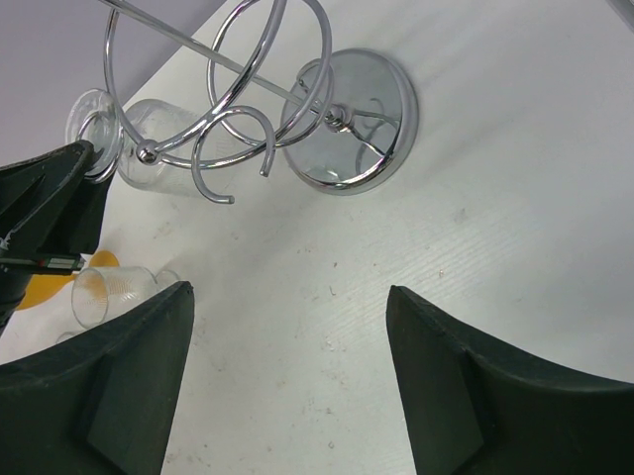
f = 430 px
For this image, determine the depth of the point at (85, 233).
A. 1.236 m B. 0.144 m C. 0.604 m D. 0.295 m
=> D
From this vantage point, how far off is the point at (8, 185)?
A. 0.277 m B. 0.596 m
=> A
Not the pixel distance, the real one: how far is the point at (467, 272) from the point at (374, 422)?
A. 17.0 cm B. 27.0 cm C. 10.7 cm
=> A
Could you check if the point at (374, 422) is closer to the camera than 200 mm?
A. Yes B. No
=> B
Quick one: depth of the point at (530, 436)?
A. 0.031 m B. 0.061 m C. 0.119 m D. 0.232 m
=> B
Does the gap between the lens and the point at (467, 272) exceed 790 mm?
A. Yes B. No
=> B
